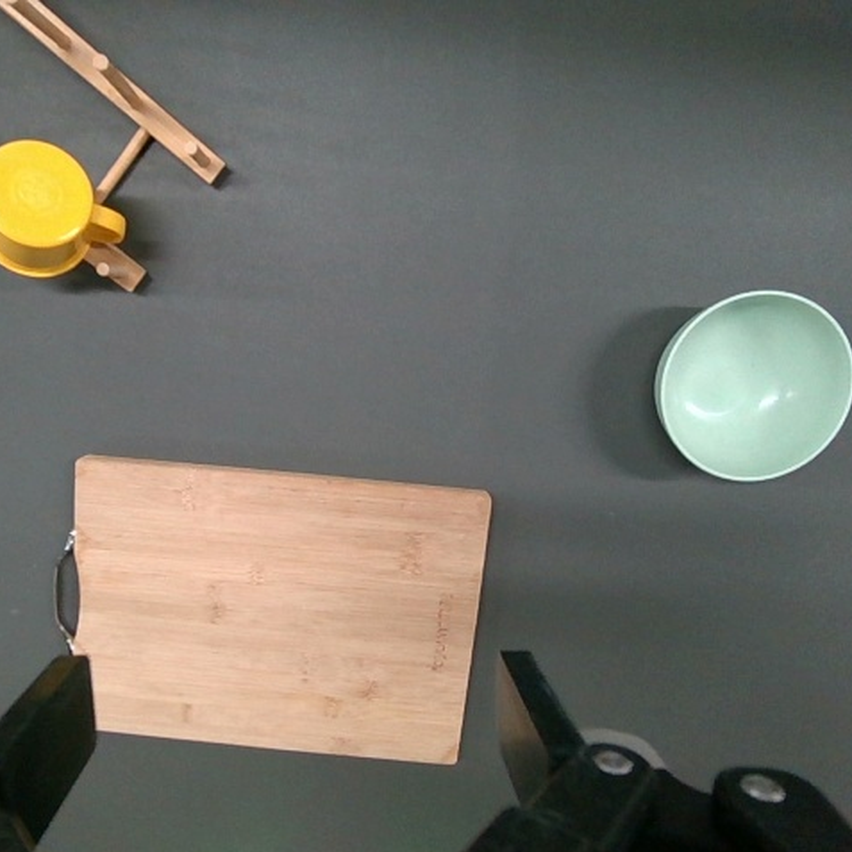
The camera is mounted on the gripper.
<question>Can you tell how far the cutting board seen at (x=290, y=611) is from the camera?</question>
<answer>0.57 m</answer>
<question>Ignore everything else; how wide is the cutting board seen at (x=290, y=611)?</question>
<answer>0.32 m</answer>
